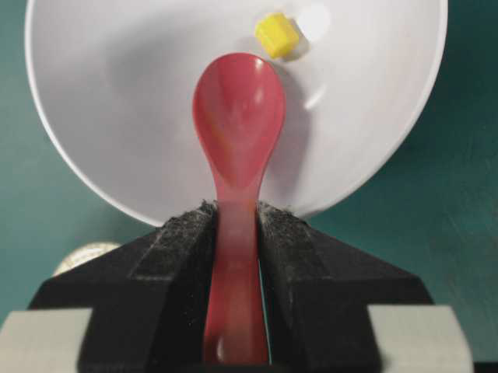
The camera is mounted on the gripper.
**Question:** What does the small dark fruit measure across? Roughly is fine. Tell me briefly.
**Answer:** There isn't a small dark fruit in this view.

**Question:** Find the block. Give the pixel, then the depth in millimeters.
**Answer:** x=278, y=35, 204 mm

